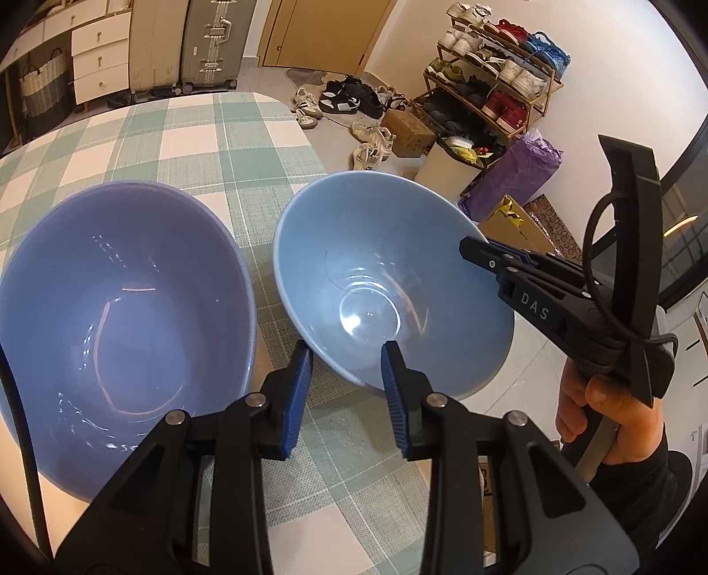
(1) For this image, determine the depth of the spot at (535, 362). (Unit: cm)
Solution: 112.8
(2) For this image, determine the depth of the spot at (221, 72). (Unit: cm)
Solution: 129.0
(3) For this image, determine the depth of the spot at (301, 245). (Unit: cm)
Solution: 17.9
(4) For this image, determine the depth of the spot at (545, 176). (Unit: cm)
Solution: 118.0
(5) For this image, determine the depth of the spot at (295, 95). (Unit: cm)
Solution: 156.1
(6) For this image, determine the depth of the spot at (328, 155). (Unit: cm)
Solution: 129.1
